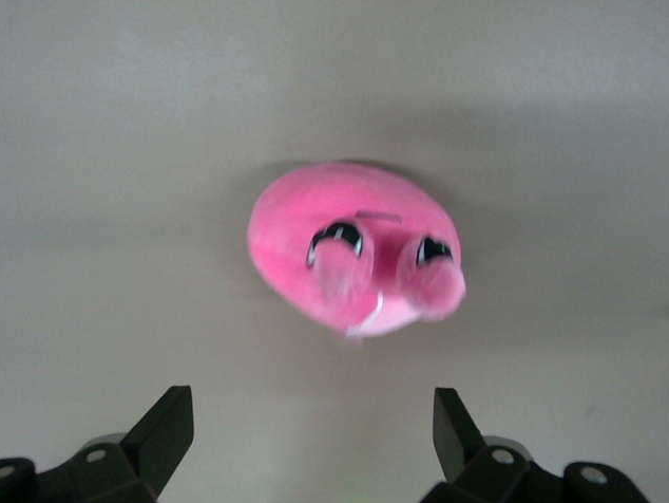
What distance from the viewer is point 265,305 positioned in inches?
18.12

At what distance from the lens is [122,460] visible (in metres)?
0.103

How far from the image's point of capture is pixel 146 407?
1.676ft

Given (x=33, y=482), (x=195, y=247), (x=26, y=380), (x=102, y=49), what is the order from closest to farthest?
(x=33, y=482)
(x=102, y=49)
(x=195, y=247)
(x=26, y=380)

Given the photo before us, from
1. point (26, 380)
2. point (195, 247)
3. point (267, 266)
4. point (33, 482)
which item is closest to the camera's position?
point (33, 482)

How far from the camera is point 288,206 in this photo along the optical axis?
312mm

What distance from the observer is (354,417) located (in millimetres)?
521

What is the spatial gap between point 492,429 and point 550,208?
0.300 metres

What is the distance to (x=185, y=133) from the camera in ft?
1.288

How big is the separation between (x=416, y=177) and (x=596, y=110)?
182 millimetres

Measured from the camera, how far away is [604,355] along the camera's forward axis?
49.0cm

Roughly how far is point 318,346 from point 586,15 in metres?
0.419

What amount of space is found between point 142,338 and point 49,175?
0.198 m

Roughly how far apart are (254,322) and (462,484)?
1.305 feet

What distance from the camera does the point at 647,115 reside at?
15.37 inches

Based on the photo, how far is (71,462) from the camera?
104 millimetres

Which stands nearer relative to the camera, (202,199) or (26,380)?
(202,199)

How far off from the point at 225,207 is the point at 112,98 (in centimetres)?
14.1

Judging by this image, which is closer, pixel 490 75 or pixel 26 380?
pixel 490 75

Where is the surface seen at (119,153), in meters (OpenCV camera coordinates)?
(-0.209, -0.095, 0.399)

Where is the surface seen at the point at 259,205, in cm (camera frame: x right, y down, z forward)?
(-6.5, -4.0, 35.6)

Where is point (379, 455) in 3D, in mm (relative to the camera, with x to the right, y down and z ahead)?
(60, 275, 545)

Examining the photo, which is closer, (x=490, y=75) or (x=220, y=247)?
(x=490, y=75)
